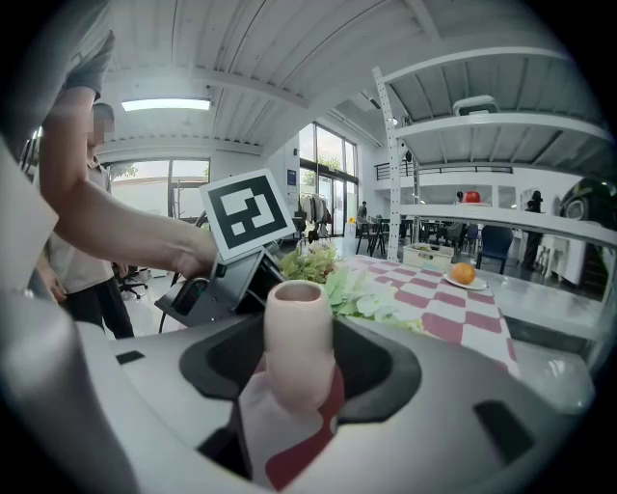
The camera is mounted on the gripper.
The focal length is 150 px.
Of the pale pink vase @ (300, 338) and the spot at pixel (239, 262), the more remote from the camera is the spot at pixel (239, 262).
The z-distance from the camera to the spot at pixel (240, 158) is 289 centimeters.
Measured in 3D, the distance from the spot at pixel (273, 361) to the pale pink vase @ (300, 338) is 3 centimeters.
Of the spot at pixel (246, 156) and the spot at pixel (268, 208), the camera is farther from the spot at pixel (246, 156).
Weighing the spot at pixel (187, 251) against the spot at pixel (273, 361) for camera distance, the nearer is the spot at pixel (273, 361).
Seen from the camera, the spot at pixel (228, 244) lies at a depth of 10 centimeters.
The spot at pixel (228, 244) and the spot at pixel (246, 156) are 374 centimeters apart.
